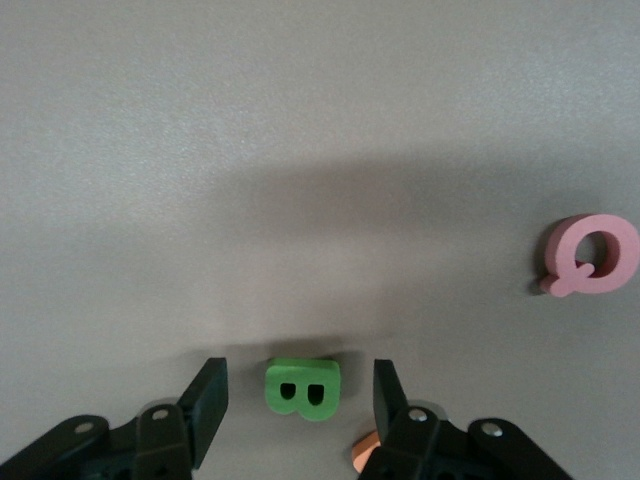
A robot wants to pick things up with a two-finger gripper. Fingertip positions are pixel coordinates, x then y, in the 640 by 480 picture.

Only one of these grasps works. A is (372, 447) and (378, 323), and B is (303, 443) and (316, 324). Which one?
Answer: B

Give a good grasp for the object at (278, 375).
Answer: [[300, 434], [304, 335]]

